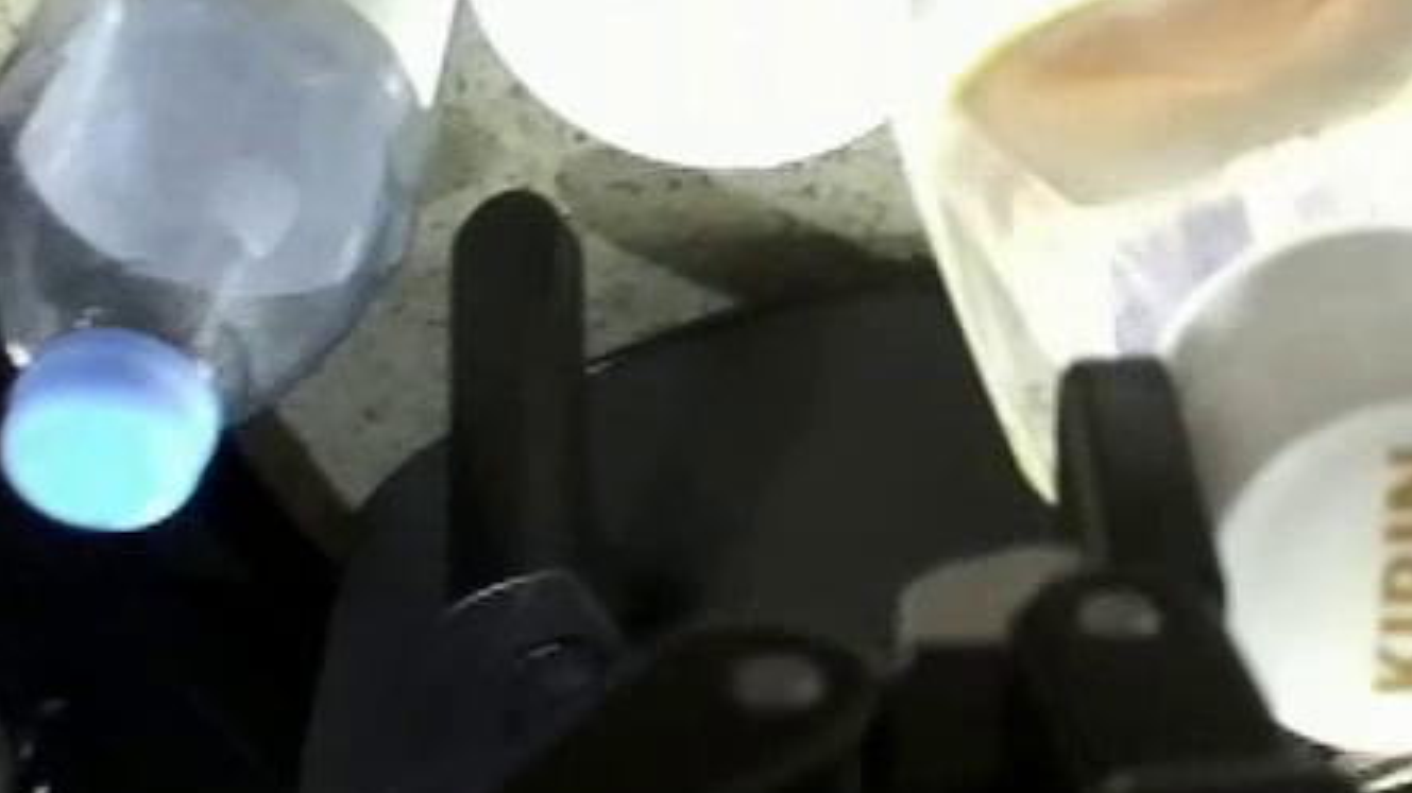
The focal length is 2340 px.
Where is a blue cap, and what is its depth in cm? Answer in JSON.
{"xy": [106, 418], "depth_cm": 37.4}
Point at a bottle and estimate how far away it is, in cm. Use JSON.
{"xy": [1254, 106], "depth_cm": 19.2}
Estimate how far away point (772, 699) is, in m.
0.117
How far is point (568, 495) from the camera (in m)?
0.556
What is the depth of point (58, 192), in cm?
40.1
